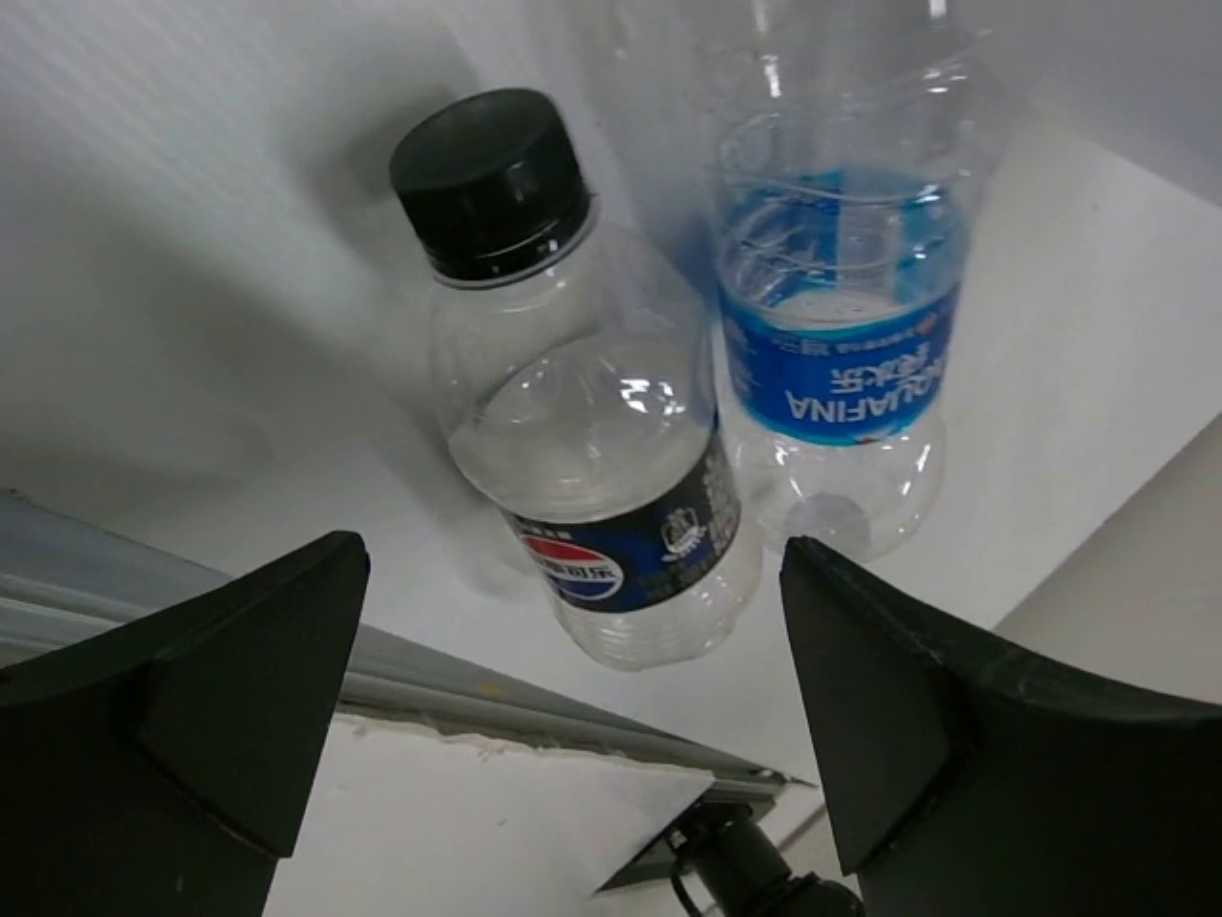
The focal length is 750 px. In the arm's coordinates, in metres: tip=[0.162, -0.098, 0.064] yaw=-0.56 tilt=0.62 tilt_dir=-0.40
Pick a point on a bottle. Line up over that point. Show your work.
Bottle: at (575, 402)
Going straight down, the gripper lands at: (548, 524)
Error right in the picture ≈ 0.010 m
Error up in the picture ≈ 0.026 m
Picture right, in the arm's axes = (cos(yaw), sin(yaw)) = (cos(-0.56), sin(-0.56)) = (0.847, -0.531)
Picture up, in the arm's axes = (-sin(yaw), cos(yaw)) = (0.531, 0.847)
Move = error right × picture right + error up × picture up = 0.010 × (0.847, -0.531) + 0.026 × (0.531, 0.847) = (0.022, 0.017) m
New position = tip + move = (0.162, -0.098) + (0.022, 0.017) = (0.184, -0.081) m
Length of the move = √(0.022² + 0.017²) = 0.028 m
Lined up already (within 0.02 m)? 0.028 ≥ 0.02, so no
